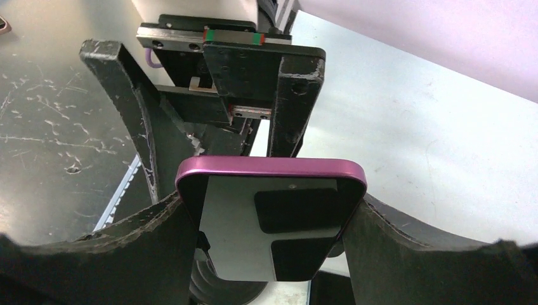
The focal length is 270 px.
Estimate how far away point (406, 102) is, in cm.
54.5
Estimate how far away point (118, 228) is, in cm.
8.4
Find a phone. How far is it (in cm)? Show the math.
Pixel: (271, 206)
Opposite edges: (191, 217), (347, 221)
Size in the image = √((347 − 191)² + (221 − 217)²) = 156 px
True size ≈ 6.7 cm
Distance = focal length × true size ÷ size in the image = 270 × 6.7 ÷ 156 = 11.6 cm
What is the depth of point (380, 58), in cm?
59.5
